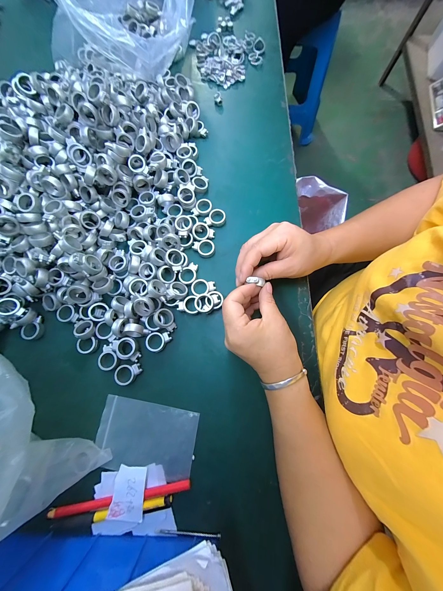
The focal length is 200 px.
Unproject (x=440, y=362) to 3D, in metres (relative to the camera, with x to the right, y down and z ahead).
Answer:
(0.146, 0.045, 0.134)

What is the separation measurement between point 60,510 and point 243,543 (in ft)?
0.704

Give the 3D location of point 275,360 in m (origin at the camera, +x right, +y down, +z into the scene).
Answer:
(0.055, 0.066, 0.203)

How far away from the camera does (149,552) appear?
21.8cm

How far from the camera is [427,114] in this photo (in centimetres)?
93.6

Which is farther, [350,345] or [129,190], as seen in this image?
[129,190]

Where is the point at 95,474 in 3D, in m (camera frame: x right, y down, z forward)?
(-0.151, 0.213, 0.239)

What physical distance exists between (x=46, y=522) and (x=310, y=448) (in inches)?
12.32

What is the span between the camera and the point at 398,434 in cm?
13.8

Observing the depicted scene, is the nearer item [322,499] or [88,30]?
[322,499]

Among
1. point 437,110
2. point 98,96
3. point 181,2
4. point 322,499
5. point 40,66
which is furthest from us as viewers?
point 437,110

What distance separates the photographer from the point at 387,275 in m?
0.200

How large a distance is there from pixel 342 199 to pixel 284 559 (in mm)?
702

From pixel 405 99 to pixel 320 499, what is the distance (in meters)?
1.910

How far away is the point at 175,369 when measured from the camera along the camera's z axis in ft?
0.894

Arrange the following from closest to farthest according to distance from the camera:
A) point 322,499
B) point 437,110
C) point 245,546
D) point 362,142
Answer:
point 322,499, point 245,546, point 437,110, point 362,142

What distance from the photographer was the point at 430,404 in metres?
0.133

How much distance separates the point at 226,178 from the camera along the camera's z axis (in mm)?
339

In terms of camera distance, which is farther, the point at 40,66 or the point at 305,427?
the point at 40,66

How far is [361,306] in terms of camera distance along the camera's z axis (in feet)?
0.702

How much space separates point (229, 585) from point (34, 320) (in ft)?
1.152

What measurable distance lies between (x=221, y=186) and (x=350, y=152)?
4.287 feet

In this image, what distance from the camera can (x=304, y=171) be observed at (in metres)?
1.141
